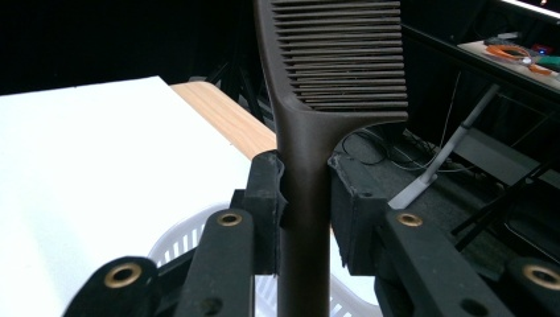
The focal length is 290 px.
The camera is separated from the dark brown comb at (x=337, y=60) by 84 millimeters.
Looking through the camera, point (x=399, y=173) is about 1611 millimeters away.
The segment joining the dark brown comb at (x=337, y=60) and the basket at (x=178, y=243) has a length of 138 millimeters.
